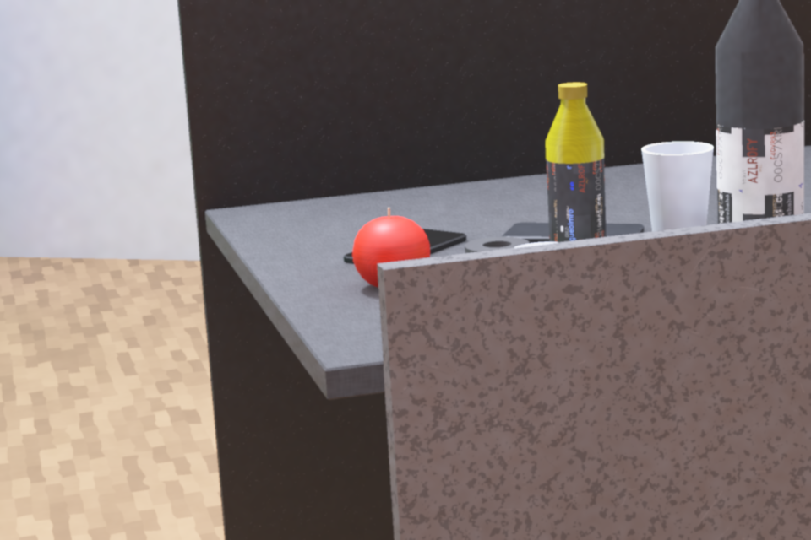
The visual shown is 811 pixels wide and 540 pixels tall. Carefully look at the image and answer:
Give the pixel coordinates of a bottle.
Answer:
(575, 170)

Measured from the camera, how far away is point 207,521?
125.32 inches

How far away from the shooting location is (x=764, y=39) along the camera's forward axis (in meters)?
1.741

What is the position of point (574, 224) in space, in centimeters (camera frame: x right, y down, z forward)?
(17.9, -4.8, 185.7)

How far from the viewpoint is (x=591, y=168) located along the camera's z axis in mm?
1846

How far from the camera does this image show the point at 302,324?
5.657 ft

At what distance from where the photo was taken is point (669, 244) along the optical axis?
130.0 cm

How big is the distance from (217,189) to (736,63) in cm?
79.2

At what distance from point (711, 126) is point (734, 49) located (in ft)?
2.292

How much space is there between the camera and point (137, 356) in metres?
4.240

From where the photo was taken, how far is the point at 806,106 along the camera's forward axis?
247.2 centimetres

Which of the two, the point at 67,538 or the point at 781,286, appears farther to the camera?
the point at 67,538

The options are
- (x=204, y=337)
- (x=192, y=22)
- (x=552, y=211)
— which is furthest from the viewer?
(x=204, y=337)

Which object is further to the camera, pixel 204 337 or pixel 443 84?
pixel 204 337

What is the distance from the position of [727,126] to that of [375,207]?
59.5 centimetres

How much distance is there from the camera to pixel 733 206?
70.52 inches

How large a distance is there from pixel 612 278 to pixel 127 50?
396.1 centimetres

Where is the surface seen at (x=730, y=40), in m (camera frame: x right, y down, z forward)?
(0.326, -0.231, 1.759)
